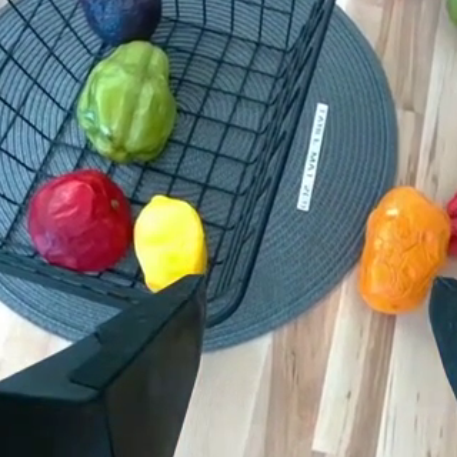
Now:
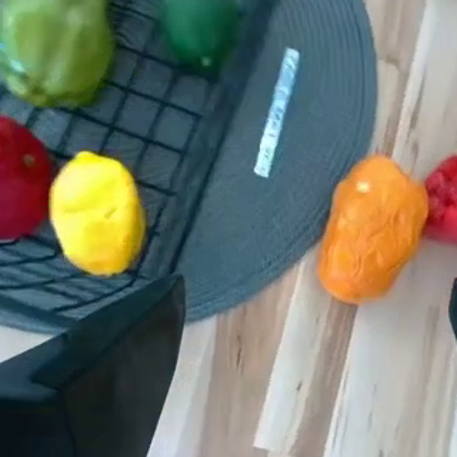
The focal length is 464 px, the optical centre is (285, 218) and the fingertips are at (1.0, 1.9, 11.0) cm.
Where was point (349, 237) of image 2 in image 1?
[384, 254]
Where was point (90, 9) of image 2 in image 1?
[159, 81]
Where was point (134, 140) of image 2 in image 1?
[194, 186]
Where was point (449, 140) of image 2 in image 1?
out of view
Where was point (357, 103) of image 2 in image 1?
[381, 144]
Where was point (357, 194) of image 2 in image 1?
[388, 218]
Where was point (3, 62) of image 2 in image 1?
[92, 127]
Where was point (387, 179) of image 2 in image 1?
[413, 204]
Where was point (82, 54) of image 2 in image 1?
[154, 118]
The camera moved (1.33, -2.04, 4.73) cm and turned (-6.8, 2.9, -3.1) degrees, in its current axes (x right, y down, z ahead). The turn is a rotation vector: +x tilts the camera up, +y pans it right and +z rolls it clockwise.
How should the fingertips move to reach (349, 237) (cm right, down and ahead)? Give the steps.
Match in image 1: (384, 254)
Lens distortion: small
Without the rotation = (384, 254) rotated by (6.8, -2.9, 3.1) degrees = (359, 203)
Disparity in y = 203 − 237 = -34 px
Pixels from centre = 203 − 218 = -15 px
Depth = (focal length × move down − pixels from centre × move ahead) / disparity = (464 × (-2.04) − (-15) × 4.73) / (-34) = (-946.56 − (-70.95)) / (-34) = -875.61 / (-34) = 25.8 cm
Right of the camera = (x − centre x) × depth / focal length = (349 − 285) × 25.8 / 464 = 3.6 cm
Down from the camera = (y − centre y) × depth / focal length = (237 − 218) × 25.8 / 464 = 1.1 cm
From the fingertips = (right, down, depth) − fingertips = (3.6, 1.1, 25.8) − (1.0, 1.9, 11.0) = (2.6, -0.8, 14.8) cm
If I closed now, would that point be between the fingertips? no
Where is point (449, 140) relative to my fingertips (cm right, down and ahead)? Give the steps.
Match in image 1: out of view, so can't triangulate
Depth by eye ≈ 33.4 cm
Right of the camera = (x − centre x) × depth / focal length = (449 − 285) × 33.4 / 464 = 11.8 cm
Down from the camera = (y − centre y) × depth / focal length = (140 − 218) × 33.4 / 464 = -5.6 cm
From the fingertips = (right, down, depth) − fingertips = (11.8, -5.6, 33.4) − (1.0, 1.9, 11.0) = (10.8, -7.5, 22.4) cm
If I closed now, would that point be between the fingertips? no
